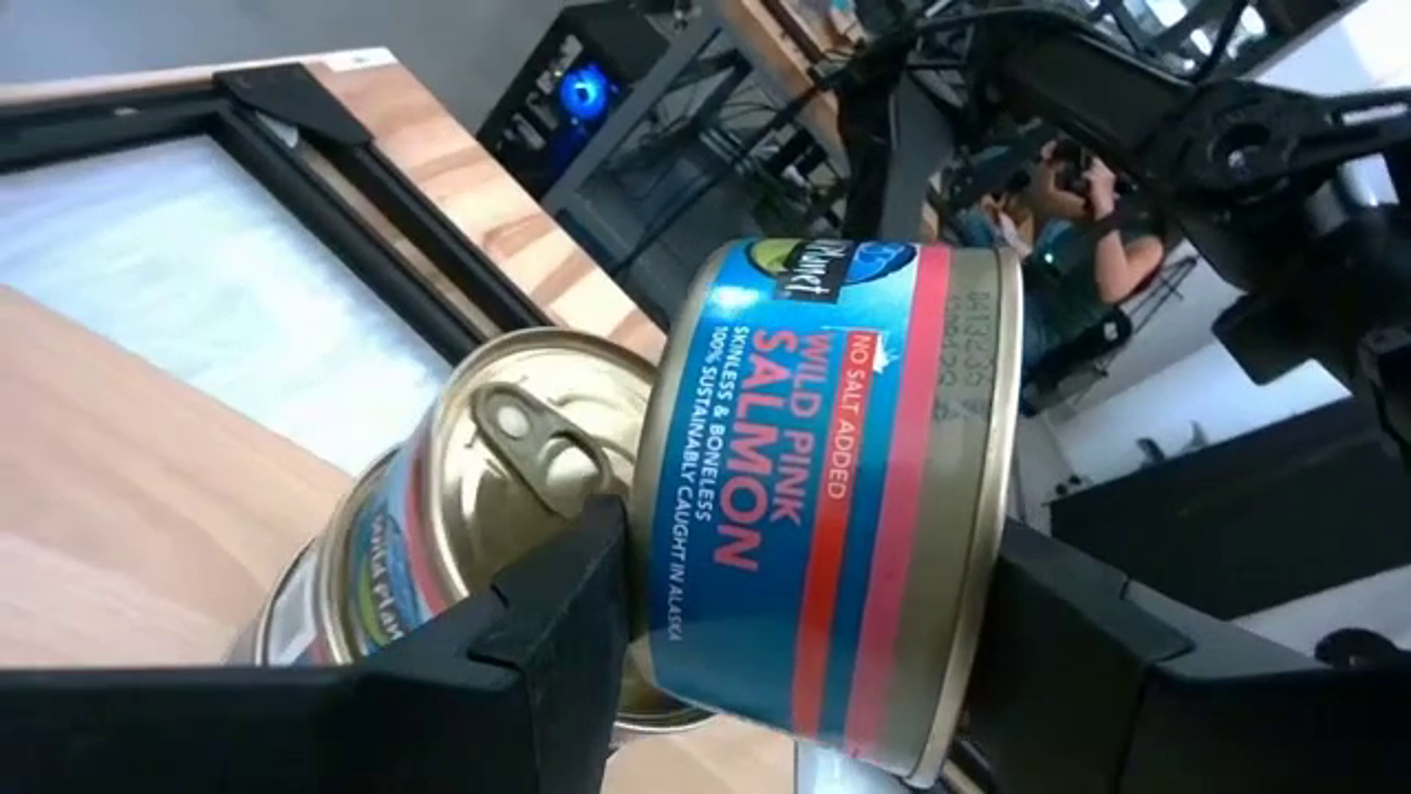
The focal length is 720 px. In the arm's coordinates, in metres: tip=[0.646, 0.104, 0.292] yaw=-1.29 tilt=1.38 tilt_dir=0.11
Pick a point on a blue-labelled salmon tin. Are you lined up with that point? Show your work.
Blue-labelled salmon tin: pixel (827, 473)
Where the gripper would land if it went straight down: (778, 528)
Gap right in the picture ≈ -0.013 m (measured in the arm's xy plane; from this camera angle, the point appears right of the landing spot)
Gap up in the picture ≈ -0.014 m (measured in the arm's xy plane; from this camera angle, the point appears above the landing spot)
Picture right, in the arm's axes = (cos(yaw), sin(yaw)) = (cos(-1.29), sin(-1.29)) = (0.277, -0.961)
Picture up, in the arm's axes = (-sin(yaw), cos(yaw)) = (0.961, 0.277)
Move = gap right × picture right + gap up × picture up = -0.013 × (0.277, -0.961) + (-0.014) × (0.961, 0.277) = (-0.017, 0.009) m
New position = tip + move = (0.646, 0.104) + (-0.017, 0.009) = (0.629, 0.113) m
Length of the move = √((-0.017)² + 0.009²) = 0.019 m
Lined up (within 0.02 m)? 0.019 < 0.02, so yes
